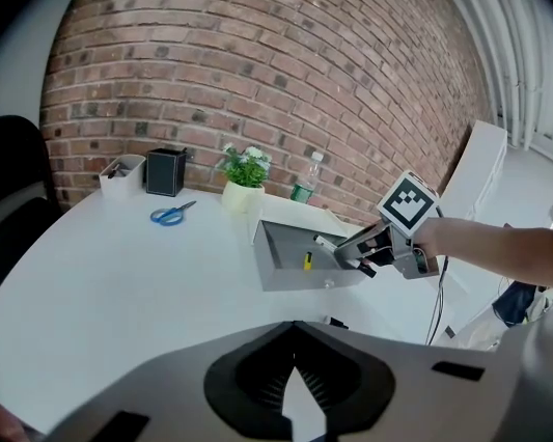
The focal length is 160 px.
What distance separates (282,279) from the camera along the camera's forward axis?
22.8cm

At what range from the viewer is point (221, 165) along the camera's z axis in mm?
406

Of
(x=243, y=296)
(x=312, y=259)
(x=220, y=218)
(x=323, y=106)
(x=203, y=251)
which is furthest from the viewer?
(x=323, y=106)

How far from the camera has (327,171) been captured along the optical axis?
24.17 inches

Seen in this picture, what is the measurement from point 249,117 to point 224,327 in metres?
0.538

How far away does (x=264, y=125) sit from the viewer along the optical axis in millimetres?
475

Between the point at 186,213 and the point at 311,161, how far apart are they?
383 millimetres

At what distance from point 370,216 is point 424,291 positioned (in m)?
0.501

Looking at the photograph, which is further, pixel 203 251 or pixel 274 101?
pixel 274 101

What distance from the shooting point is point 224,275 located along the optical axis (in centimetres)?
24.4

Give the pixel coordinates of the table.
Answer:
[111, 274]

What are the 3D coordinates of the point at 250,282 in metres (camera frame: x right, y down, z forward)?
(-0.045, 0.103, 0.248)

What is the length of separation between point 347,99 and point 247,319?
0.717 m

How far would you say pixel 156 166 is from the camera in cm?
36.4

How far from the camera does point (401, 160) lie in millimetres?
670

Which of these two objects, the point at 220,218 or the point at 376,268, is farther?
the point at 376,268

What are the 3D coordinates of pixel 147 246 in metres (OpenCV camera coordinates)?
(-0.231, 0.039, 0.238)

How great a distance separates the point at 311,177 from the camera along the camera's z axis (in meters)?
0.478
